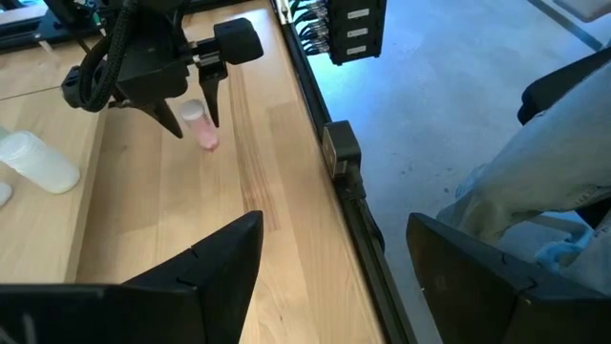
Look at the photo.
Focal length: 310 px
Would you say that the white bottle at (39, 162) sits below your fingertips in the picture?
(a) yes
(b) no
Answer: b
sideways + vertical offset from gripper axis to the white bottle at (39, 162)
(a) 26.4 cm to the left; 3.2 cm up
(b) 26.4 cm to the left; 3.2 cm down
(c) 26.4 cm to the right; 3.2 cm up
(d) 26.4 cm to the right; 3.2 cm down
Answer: b
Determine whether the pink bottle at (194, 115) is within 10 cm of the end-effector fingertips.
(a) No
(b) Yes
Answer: a
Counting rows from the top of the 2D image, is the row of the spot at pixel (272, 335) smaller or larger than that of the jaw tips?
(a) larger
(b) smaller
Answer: a
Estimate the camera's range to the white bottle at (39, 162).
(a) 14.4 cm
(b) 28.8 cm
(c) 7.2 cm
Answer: b
